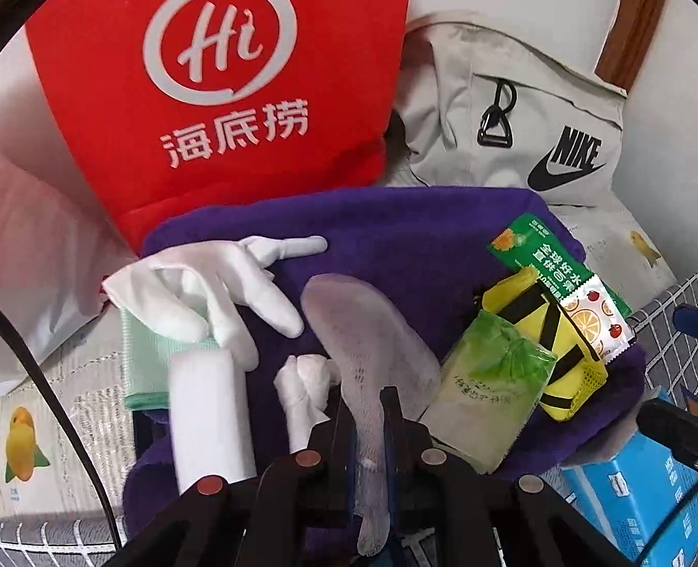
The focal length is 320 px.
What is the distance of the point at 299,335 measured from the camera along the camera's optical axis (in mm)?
193

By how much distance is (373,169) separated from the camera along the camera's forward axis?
0.816 feet

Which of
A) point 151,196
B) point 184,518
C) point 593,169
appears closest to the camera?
point 184,518

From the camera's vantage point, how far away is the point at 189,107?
0.150m

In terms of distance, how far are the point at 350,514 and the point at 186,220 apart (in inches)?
8.31

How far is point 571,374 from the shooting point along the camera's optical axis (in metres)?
0.154

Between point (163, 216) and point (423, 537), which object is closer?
point (423, 537)

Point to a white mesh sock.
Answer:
[368,335]

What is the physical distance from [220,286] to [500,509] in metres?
0.170

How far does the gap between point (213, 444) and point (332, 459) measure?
58 mm

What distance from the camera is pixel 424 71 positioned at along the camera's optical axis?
224mm

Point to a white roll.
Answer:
(208, 422)

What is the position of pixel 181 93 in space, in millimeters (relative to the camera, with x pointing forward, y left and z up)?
(140, 98, 113)

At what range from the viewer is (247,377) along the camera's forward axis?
0.574 feet

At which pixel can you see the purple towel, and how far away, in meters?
(414, 232), 0.247 meters

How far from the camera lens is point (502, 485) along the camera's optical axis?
64 mm

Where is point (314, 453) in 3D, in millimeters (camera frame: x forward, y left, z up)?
(77, 10, -46)

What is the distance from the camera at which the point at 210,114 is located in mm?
160

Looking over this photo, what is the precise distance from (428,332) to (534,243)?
0.412 feet

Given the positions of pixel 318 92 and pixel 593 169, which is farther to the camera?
pixel 593 169
